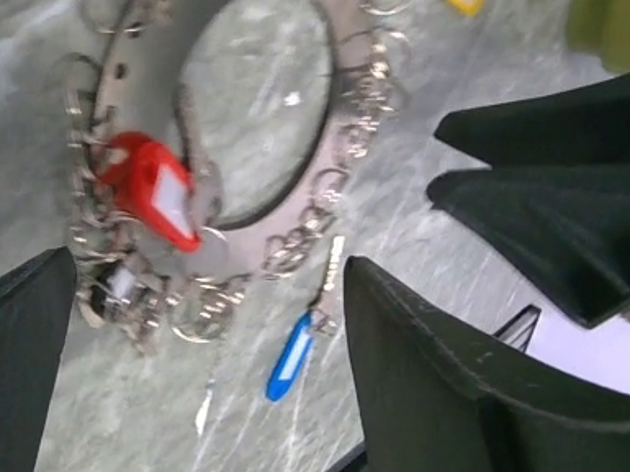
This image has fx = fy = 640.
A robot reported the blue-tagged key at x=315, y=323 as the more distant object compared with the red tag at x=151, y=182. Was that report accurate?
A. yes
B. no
A
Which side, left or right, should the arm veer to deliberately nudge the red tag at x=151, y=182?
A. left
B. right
A
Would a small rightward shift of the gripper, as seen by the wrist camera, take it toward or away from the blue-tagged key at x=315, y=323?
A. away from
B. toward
B
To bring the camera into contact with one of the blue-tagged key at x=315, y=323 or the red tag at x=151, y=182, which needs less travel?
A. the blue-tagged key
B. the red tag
B
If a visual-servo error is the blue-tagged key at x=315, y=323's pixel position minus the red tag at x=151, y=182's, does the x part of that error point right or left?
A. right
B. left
A
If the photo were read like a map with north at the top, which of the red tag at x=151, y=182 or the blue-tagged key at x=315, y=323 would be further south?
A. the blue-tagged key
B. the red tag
A
